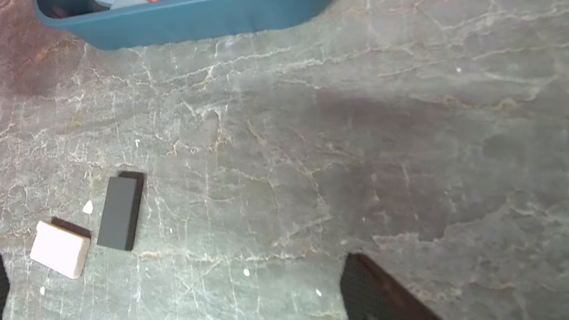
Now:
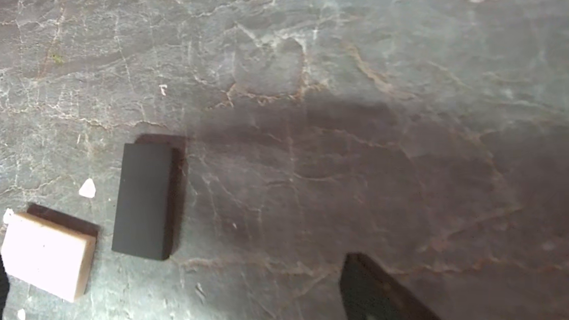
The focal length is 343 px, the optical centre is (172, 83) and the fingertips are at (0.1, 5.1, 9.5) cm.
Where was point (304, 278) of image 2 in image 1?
[207, 264]
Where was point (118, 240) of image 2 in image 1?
[101, 239]
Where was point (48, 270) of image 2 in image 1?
[60, 259]
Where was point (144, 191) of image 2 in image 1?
[118, 208]
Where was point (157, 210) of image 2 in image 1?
[125, 220]
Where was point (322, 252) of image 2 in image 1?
[218, 247]
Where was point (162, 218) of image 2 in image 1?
[127, 225]
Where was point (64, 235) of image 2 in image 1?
[71, 236]
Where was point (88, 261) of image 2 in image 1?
[84, 254]
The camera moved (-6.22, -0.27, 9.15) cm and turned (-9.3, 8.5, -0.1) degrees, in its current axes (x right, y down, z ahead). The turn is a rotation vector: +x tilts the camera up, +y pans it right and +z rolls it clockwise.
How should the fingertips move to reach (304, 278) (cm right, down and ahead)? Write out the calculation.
Same point in image 1: (207, 264)
Lens distortion: small
Without the rotation = (207, 264) rotated by (9.3, -8.5, 0.1) degrees = (155, 197)
Parallax in x = 155 − 304 = -149 px
Pixels from centre = 155 − 172 = -17 px
Depth = (focal length × move right − pixels from centre × move ahead) ÷ parallax = (343 × (-6.22) − (-17) × 9.15) ÷ (-149) = (-2133.46 − (-155.55)) ÷ (-149) = -1977.91 ÷ (-149) = 13.3 cm
Right of the camera ≈ 5.1 cm
Down from the camera ≈ 7.1 cm
Offset = (right, down, depth) − fingertips = (5.1, 7.1, 13.3) − (0.1, 5.1, 9.5) = (5.0, 2.0, 3.8) cm
Between the fingers? no
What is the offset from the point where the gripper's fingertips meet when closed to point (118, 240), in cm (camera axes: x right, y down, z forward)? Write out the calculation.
Same point in image 1: (101, 239)
Lens distortion: small
Without the rotation = (101, 239) rotated by (9.3, -8.5, 0.1) degrees = (51, 181)
Parallax in x = 51 − 118 = -67 px
Pixels from centre = 51 − 172 = -121 px
Depth = (focal length × move right − pixels from centre × move ahead) ÷ parallax = (343 × (-6.22) − (-121) × 9.15) ÷ (-67) = (-2133.46 − (-1107.15)) ÷ (-67) = -1026.31 ÷ (-67) = 15.3 cm
Right of the camera ≈ -2.4 cm
Down from the camera ≈ 6.5 cm
Offset = (right, down, depth) − fingertips = (-2.4, 6.5, 15.3) − (0.1, 5.1, 9.5) = (-2.5, 1.4, 5.8) cm
Between the fingers? no
